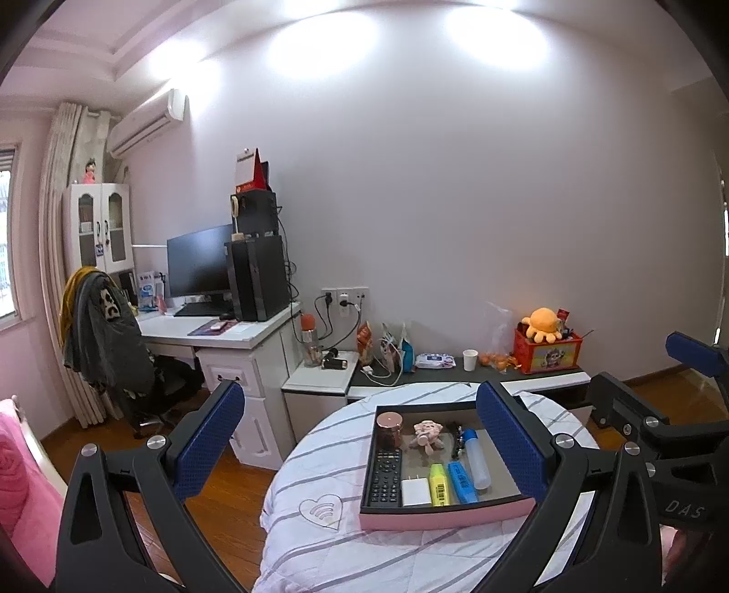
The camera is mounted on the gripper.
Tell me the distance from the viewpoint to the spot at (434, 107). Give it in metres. 1.137 metres
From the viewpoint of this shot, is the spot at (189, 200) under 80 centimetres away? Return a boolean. False
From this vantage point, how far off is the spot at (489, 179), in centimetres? 117.5 centimetres
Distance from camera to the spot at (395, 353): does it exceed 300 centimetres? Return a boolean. False
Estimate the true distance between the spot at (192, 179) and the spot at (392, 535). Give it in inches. 76.7 inches
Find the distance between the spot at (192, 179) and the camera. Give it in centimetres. 145.5 centimetres
